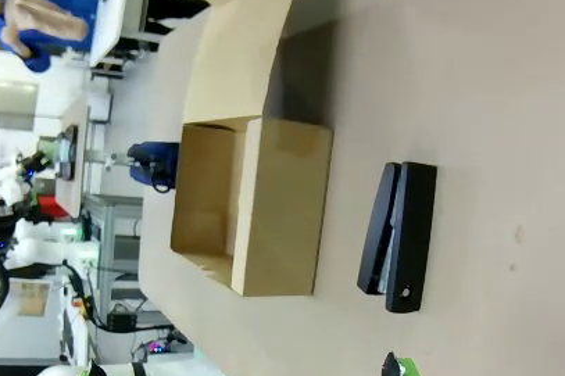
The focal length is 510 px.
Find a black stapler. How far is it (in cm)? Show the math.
Pixel: (399, 231)
Opposite edges: (387, 307), (409, 163)
Size in the image = sqrt((409 - 387)^2 + (307 - 163)^2) = 146 px
Actual size: about 11.6 cm
Distance = focal length * actual size / size in the image = 510 * 11.6 / 146 = 40.5 cm
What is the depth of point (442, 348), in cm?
37.3
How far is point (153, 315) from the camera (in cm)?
257.0
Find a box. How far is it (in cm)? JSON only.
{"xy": [254, 168], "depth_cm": 49.1}
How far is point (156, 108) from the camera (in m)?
1.117
